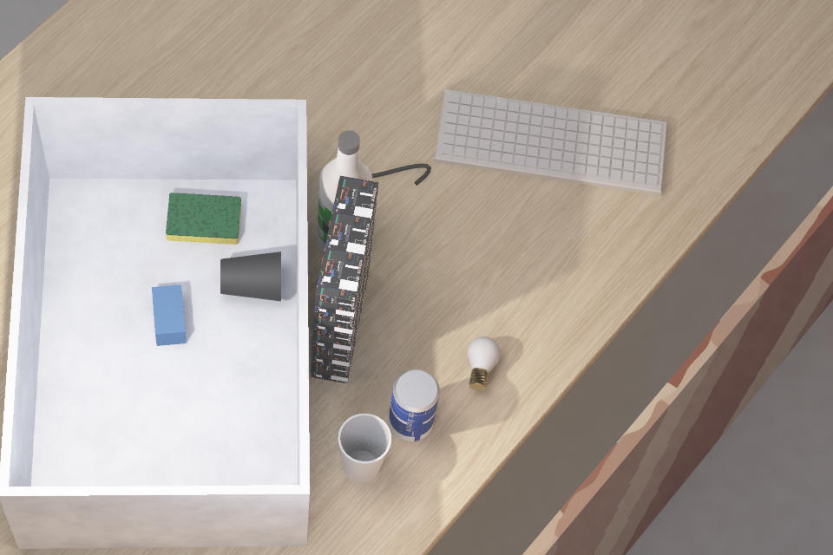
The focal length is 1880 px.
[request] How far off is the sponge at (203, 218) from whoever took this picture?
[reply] around 2.83 m
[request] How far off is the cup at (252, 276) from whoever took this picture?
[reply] around 2.74 m
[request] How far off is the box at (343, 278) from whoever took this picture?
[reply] around 2.51 m
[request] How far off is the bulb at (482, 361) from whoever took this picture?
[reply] around 2.74 m
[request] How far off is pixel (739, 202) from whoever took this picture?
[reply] around 3.83 m
